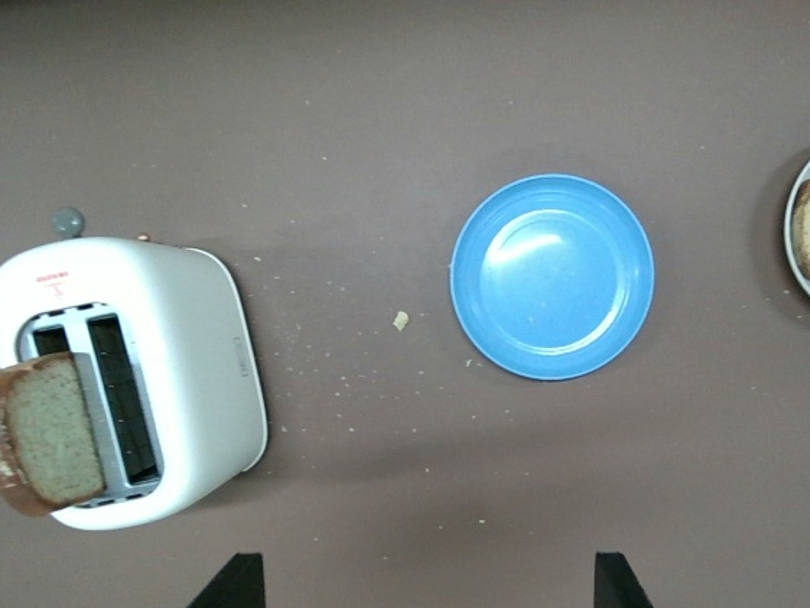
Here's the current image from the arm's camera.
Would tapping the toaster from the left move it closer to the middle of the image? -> Yes.
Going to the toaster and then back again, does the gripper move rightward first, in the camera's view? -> No.
